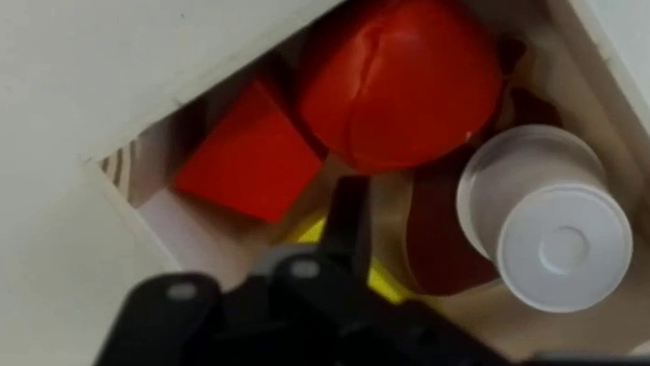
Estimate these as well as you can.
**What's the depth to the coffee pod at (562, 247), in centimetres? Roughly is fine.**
18 cm

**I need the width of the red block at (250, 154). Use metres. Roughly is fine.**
0.03 m

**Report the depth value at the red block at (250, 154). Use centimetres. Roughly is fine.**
19 cm

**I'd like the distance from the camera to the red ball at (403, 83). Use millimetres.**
182 mm

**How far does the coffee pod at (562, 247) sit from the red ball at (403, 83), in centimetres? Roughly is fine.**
6 cm

